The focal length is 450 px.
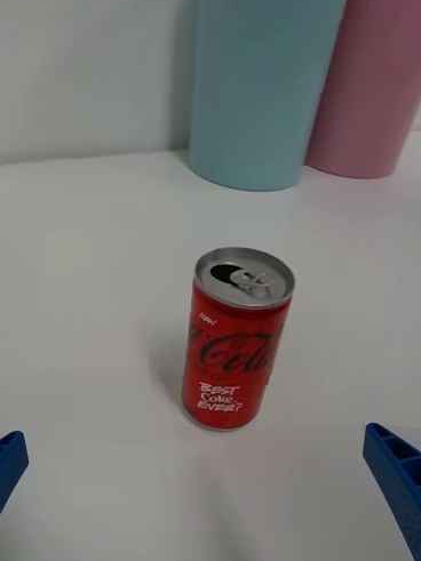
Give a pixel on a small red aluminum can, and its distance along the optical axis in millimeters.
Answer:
(239, 338), 222 millimeters

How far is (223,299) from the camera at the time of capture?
217 millimetres

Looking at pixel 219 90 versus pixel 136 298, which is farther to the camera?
pixel 219 90

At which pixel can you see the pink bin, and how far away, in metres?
(390,66), 0.551 metres

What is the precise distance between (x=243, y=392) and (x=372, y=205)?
41.2cm

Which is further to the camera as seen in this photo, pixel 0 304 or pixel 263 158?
pixel 263 158

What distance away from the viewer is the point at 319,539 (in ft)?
0.70

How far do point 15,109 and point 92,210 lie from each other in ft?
0.54

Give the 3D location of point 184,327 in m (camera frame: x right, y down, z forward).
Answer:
(-0.020, 0.036, 0.338)

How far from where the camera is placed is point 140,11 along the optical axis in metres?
0.53

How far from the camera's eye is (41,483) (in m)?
0.22

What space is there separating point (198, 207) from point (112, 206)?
0.10 metres

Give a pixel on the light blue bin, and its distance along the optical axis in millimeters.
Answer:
(263, 66), 487 millimeters

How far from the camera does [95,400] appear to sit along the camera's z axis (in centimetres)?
27.4

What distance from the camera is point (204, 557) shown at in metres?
0.20

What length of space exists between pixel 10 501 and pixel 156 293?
0.20m

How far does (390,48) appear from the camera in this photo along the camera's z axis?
0.54 m

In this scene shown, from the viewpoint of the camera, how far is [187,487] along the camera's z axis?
0.23 meters

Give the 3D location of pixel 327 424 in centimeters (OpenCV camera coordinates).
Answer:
(7.3, 9.0, 27.5)

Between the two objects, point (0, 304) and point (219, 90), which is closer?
point (0, 304)
